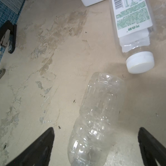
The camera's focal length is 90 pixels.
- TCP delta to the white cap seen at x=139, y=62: 64 millimetres to the right, 50 millimetres up, 69 millimetres forward
